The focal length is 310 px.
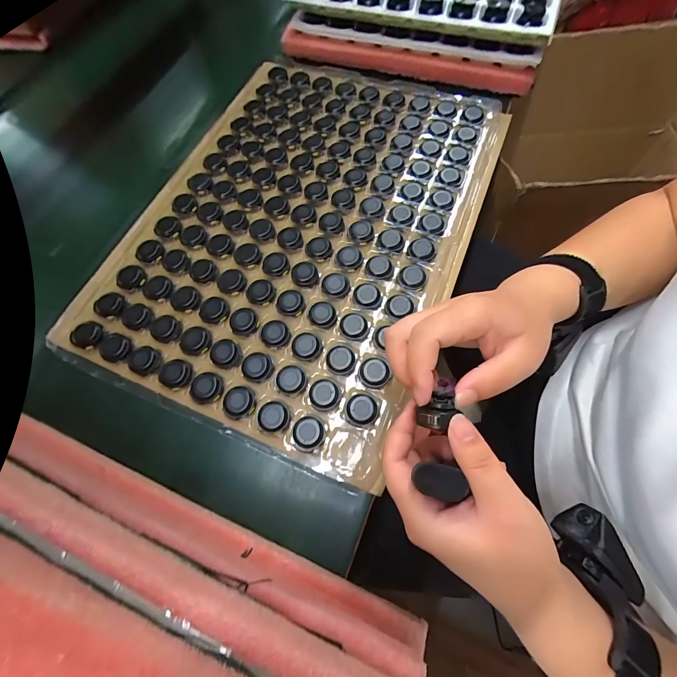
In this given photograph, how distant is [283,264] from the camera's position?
1.105 feet

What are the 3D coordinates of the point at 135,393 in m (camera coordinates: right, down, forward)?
(-0.204, 0.055, 0.310)

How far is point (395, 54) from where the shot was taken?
1.454ft

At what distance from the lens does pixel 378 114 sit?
420 millimetres

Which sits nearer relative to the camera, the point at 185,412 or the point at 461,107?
the point at 185,412

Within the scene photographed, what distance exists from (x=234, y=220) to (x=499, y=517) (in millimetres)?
373

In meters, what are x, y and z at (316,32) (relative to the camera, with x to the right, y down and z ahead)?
(-0.033, -0.451, 0.454)

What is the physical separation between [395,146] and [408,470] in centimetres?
39.1

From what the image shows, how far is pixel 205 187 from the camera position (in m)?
0.387

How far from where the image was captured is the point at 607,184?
1.570ft

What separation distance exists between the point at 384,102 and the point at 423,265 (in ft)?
0.866

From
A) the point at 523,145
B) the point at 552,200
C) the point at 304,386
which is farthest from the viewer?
the point at 523,145

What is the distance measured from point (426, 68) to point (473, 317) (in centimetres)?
45.3

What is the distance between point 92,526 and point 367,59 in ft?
2.014

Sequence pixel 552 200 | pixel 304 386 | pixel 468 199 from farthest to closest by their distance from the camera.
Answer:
pixel 552 200 → pixel 468 199 → pixel 304 386

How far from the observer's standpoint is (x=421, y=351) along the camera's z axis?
7.27 inches

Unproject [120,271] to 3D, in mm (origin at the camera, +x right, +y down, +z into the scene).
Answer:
(-245, -75, 346)

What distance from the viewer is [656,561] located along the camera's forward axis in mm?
191

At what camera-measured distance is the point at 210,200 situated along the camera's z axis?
0.380 m

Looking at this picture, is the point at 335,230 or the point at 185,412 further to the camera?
the point at 335,230

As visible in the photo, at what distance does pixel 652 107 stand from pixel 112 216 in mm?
1694

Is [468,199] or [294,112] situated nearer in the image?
[468,199]

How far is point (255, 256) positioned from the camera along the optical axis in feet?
1.144
